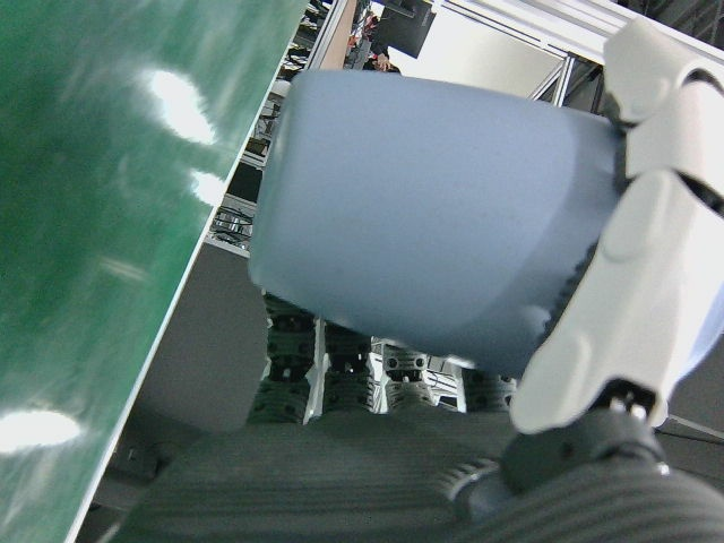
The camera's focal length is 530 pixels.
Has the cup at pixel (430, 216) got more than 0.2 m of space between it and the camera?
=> No
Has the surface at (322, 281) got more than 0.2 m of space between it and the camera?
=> No
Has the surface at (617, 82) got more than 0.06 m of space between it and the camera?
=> Yes
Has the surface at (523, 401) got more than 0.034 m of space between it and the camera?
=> Yes
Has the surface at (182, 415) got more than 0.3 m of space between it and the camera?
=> Yes
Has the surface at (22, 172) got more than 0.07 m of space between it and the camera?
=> Yes
